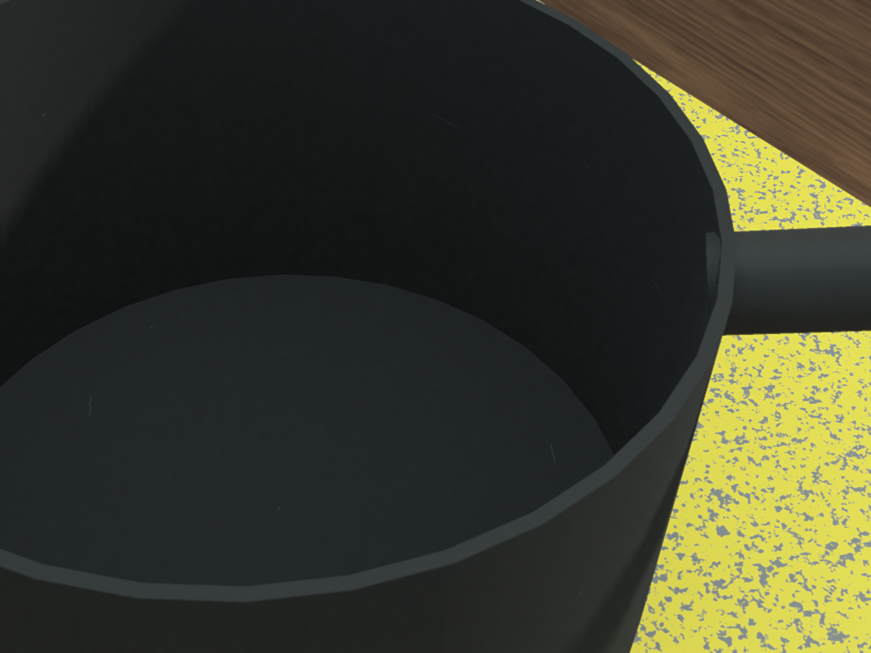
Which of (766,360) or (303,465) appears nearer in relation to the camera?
(303,465)

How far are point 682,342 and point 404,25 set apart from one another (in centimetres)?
11.5

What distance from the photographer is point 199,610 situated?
238mm

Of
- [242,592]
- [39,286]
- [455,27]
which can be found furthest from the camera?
[39,286]

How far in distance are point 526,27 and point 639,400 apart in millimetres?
99

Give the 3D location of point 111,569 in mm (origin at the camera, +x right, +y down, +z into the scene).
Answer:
(-82, 62, 372)

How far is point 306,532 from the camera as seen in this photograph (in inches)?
15.03

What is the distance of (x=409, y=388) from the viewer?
0.419 metres

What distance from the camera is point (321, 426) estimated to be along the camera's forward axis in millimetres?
408

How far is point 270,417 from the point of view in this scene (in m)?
0.409

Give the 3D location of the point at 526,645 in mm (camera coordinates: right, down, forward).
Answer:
(17, 61, 279)

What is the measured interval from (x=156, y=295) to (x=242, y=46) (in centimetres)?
8.9

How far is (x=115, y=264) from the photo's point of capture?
16.77 inches

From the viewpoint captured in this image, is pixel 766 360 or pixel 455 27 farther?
pixel 766 360

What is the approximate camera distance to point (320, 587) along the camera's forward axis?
0.238 metres

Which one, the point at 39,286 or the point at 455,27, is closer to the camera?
the point at 455,27

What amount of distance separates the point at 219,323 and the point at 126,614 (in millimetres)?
201

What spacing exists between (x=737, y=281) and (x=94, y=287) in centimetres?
20.6

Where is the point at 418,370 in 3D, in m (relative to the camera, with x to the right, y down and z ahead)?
(-0.005, 0.013, 0.424)

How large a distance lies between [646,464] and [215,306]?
20.4cm

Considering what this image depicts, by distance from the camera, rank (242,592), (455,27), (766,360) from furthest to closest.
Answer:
1. (766,360)
2. (455,27)
3. (242,592)

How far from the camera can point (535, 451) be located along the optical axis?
0.404m

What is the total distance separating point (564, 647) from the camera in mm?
293
